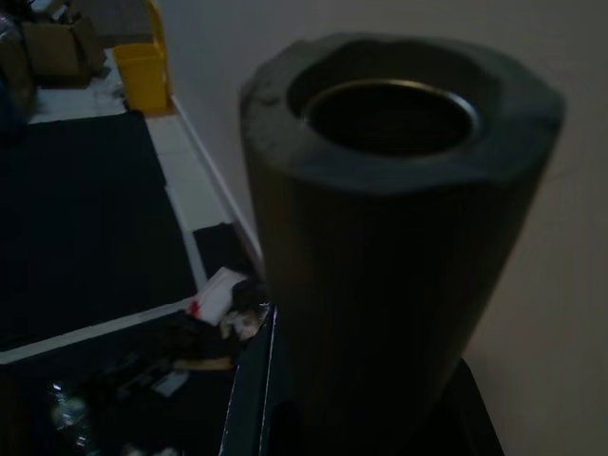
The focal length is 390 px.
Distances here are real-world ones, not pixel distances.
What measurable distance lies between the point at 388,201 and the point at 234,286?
1.069m

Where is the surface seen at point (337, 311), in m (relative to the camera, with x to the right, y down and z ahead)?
(0.004, 0.010, 0.043)

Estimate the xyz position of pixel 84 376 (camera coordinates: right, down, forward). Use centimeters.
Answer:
(-49.1, 34.0, 85.5)

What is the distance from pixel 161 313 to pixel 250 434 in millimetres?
1049

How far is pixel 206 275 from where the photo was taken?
3.724ft

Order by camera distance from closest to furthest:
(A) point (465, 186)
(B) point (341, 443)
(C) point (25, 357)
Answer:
(A) point (465, 186) < (B) point (341, 443) < (C) point (25, 357)

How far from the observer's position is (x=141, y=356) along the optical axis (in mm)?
905

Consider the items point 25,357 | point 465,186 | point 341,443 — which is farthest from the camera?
point 25,357

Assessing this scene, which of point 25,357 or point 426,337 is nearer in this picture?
point 426,337

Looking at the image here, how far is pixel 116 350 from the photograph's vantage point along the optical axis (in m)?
0.932

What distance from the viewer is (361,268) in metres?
0.040

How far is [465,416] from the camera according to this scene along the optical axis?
6.1 centimetres

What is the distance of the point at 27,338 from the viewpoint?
0.930 metres

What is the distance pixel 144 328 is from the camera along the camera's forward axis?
0.983 m

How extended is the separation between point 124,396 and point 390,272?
96.4 cm

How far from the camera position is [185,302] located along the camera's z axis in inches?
41.57

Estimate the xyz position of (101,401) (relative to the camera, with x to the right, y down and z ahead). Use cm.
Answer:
(-43.6, 38.0, 82.3)

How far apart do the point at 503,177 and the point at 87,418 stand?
3.171 feet

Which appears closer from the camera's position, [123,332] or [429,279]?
[429,279]

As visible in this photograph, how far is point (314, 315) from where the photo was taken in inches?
1.74

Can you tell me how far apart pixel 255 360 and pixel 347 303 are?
3.5cm

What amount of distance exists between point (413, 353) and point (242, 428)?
0.032 m
